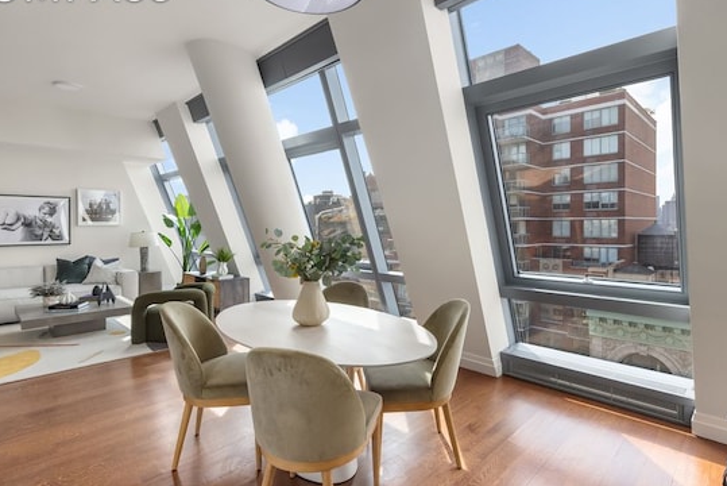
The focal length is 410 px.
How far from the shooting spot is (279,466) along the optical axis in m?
1.75

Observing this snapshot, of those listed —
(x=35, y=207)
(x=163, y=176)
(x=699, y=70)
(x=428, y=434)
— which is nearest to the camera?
(x=699, y=70)

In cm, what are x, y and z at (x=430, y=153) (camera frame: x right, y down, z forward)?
(52, -69, 315)

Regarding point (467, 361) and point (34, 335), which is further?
point (34, 335)

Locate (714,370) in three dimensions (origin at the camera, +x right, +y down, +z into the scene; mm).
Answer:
(2089, 757, 2475)

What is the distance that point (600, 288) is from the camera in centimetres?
311

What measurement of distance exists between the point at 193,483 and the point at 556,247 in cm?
295

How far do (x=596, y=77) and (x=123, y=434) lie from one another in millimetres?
3917

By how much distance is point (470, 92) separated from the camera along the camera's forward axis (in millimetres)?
3117

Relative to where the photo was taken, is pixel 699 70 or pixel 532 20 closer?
pixel 699 70

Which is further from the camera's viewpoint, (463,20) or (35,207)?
(35,207)

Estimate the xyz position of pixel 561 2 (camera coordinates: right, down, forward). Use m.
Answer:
(1.28, -1.56, 2.64)

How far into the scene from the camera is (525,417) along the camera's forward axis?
2912mm

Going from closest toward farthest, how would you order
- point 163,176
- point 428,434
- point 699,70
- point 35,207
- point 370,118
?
point 699,70
point 428,434
point 370,118
point 35,207
point 163,176

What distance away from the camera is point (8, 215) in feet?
21.0

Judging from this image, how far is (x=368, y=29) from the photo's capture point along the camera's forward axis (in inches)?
120

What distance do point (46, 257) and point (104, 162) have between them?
186cm

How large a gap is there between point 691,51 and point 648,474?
2.22 metres

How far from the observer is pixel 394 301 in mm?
4654

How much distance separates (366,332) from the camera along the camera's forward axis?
231cm

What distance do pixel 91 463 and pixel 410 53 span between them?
331 centimetres

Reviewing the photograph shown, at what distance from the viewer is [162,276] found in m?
8.12

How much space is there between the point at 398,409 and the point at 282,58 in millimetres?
3662
